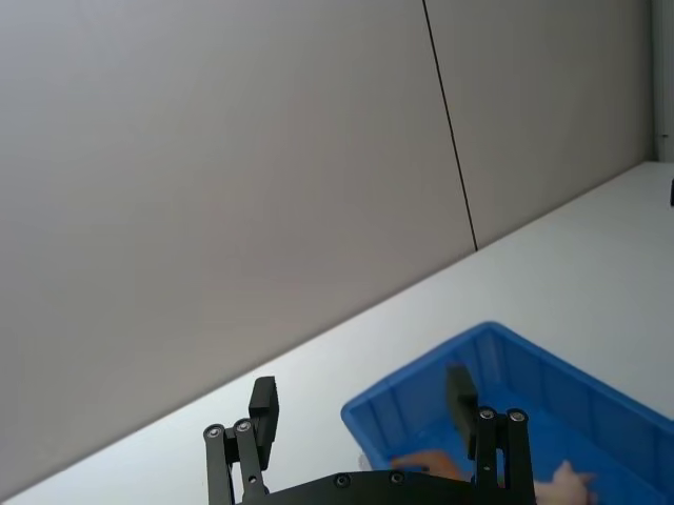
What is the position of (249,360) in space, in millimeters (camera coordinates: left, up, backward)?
(124, -159, -574)

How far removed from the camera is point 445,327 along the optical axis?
537 mm

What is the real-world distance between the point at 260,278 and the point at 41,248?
0.814 ft

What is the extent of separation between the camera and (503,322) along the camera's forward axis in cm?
50.8

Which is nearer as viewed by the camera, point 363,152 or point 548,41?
point 363,152

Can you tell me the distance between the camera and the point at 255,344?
1.880ft

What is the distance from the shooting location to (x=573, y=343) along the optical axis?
1.449 ft

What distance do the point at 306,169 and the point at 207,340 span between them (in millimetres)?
259

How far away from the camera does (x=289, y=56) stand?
1.647ft

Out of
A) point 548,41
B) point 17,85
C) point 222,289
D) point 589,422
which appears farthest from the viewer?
point 548,41

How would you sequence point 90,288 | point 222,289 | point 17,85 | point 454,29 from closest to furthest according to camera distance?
point 17,85 → point 90,288 → point 222,289 → point 454,29

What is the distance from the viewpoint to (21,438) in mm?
485

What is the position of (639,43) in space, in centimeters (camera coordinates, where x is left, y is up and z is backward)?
(-52.1, 35.0, -71.1)

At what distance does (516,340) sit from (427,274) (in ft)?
0.960

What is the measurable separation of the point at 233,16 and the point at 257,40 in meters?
0.036

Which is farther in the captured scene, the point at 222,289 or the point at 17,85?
the point at 222,289

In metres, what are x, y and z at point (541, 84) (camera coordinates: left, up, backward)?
(-0.324, 0.257, -0.657)

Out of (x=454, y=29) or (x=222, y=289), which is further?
(x=454, y=29)

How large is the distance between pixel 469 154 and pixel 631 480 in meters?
0.458

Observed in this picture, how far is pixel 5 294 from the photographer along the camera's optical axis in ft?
1.467

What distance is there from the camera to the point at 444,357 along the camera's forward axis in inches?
14.88

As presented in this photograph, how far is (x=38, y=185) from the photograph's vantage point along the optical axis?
0.436m

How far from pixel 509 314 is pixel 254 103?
409 mm
